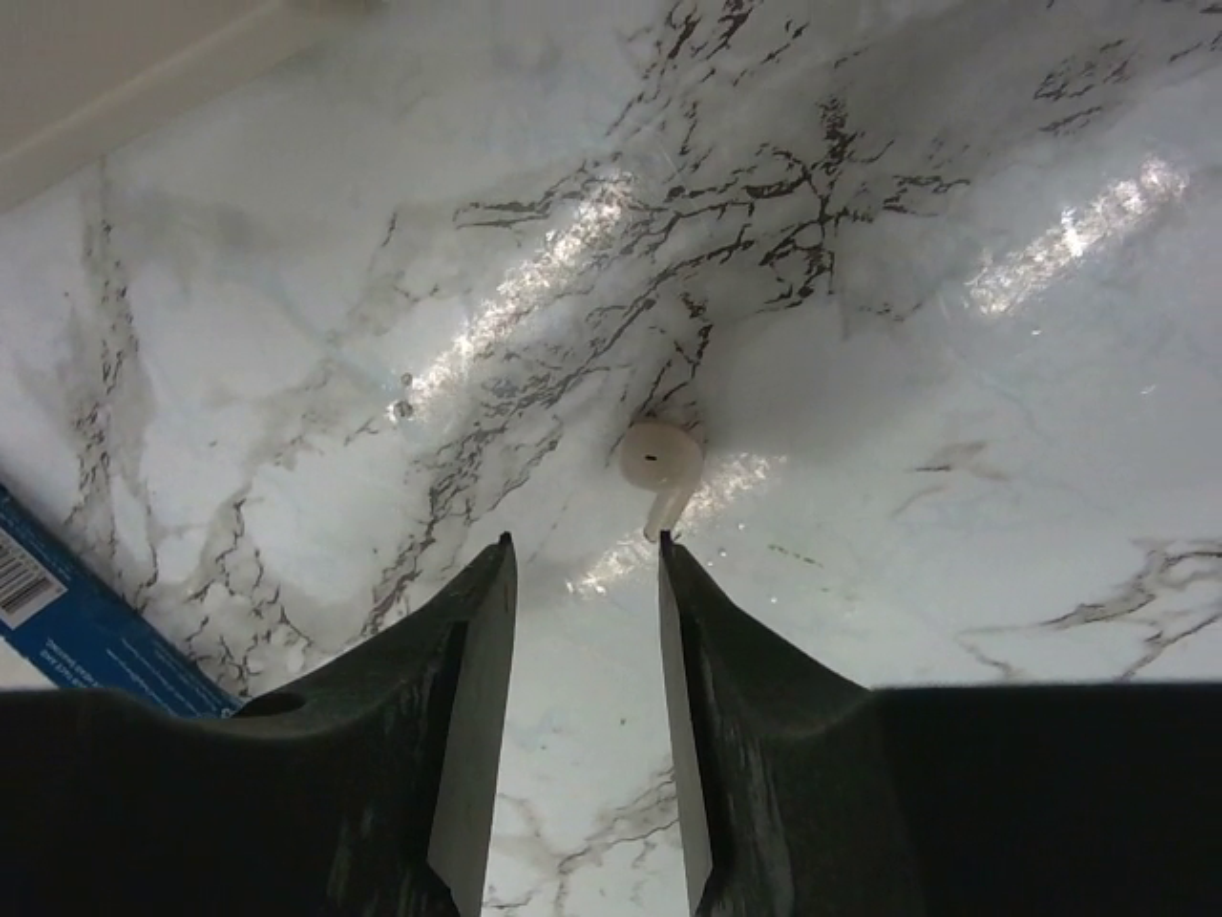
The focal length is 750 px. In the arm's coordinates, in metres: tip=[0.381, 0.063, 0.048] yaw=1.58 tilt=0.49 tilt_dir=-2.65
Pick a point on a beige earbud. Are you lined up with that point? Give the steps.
Beige earbud: at (659, 457)
Going straight down, the gripper lands at: (623, 486)
Gap right in the image ~ 0.009 m
Gap up in the image ~ 0.009 m
Image right, in the arm's axes = (cos(yaw), sin(yaw)) = (cos(1.58), sin(1.58)) = (-0.009, 1.000)
Image up, in the arm's axes = (-sin(yaw), cos(yaw)) = (-1.000, -0.009)
Move = gap right * image right + gap up * image up = 0.009 * (-0.009, 1.000) + 0.009 * (-1.000, -0.009) = (-0.009, 0.009) m
Goal = tip + move = (0.381, 0.063) + (-0.009, 0.009) = (0.372, 0.072) m
Distance to move = sqrt((-0.009)**2 + 0.009**2) = 0.013 m
Lined up (within 0.02 m)? 0.013 < 0.02, so yes
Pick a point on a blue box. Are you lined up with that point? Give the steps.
Blue box: at (65, 621)
Going straight down, the gripper lands at: (623, 486)
Gap right in the image ~ -0.163 m
Gap up in the image ~ -0.052 m
Image right, in the arm's axes = (cos(yaw), sin(yaw)) = (cos(1.58), sin(1.58)) = (-0.009, 1.000)
Image up, in the arm's axes = (-sin(yaw), cos(yaw)) = (-1.000, -0.009)
Move = gap right * image right + gap up * image up = -0.163 * (-0.009, 1.000) + (-0.052) * (-1.000, -0.009) = (0.053, -0.163) m
Goal = tip + move = (0.381, 0.063) + (0.053, -0.163) = (0.434, -0.100) m
Distance to move = sqrt(0.053**2 + (-0.163)**2) = 0.171 m
Lined up (within 0.02 m)? 0.171 >= 0.02, so no
